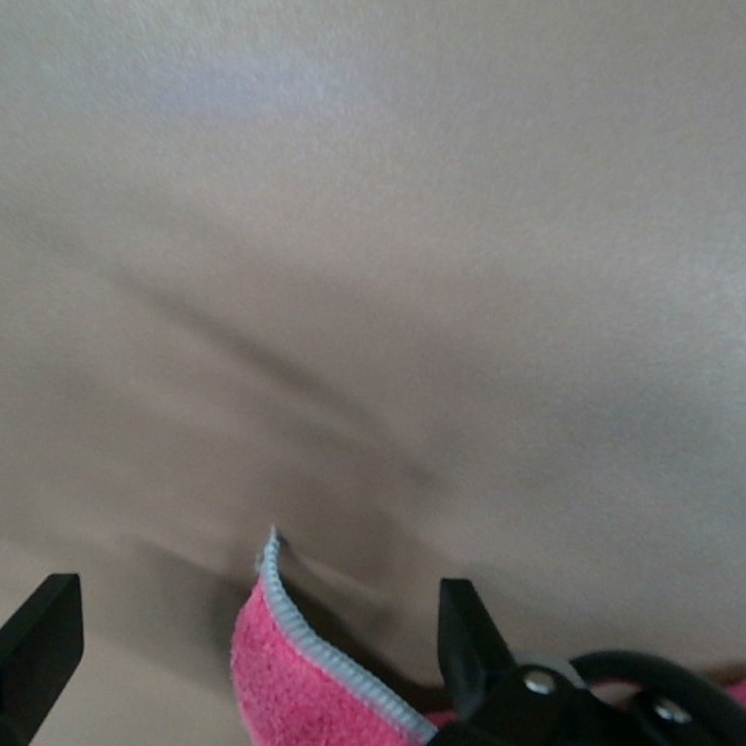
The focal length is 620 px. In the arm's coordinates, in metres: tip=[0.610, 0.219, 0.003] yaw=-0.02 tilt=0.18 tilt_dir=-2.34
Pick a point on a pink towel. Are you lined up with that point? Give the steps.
Pink towel: pixel (305, 694)
Spot straight below the gripper: (266, 590)
Offset right in the picture ≈ 0.012 m
Offset up in the picture ≈ -0.014 m
Picture right, in the arm's axes = (cos(yaw), sin(yaw)) = (cos(-0.02), sin(-0.02)) = (1.000, -0.020)
Picture up, in the arm's axes = (-sin(yaw), cos(yaw)) = (0.020, 1.000)
Move = offset right × picture right + offset up × picture up = 0.012 × (1.000, -0.020) + (-0.014) × (0.020, 1.000) = (0.012, -0.014) m
Target = tip + move = (0.610, 0.219) + (0.012, -0.014) = (0.622, 0.205) m
Distance to move = √(0.012² + (-0.014)²) = 0.018 m
Lined up (within 0.02 m)? 0.018 < 0.02, so yes
